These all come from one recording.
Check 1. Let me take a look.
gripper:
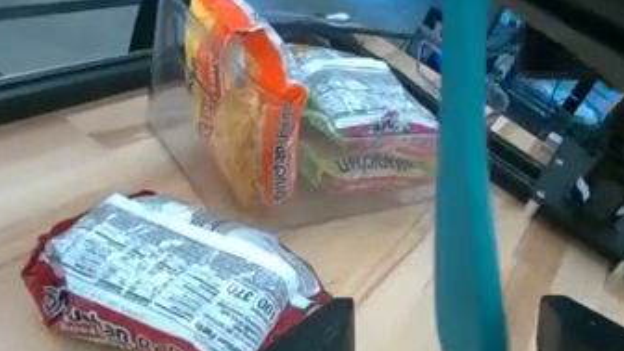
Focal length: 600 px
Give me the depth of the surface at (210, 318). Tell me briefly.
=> 0.270 m, roughly.
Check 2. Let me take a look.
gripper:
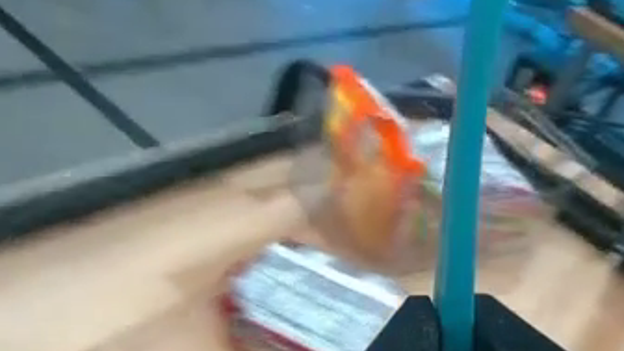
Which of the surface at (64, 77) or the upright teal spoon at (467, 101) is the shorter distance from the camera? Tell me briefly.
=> the upright teal spoon at (467, 101)
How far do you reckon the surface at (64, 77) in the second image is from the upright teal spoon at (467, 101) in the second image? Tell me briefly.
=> That's roughly 2.293 m.
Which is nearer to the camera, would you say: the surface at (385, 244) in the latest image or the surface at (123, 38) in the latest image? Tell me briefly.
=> The surface at (385, 244) in the latest image, I think.
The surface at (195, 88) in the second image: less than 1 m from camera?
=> No
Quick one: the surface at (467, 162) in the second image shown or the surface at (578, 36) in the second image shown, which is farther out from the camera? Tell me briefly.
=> The farther one is the surface at (578, 36) in the second image shown.
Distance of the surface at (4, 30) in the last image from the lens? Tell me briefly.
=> Maybe 2.340 m.
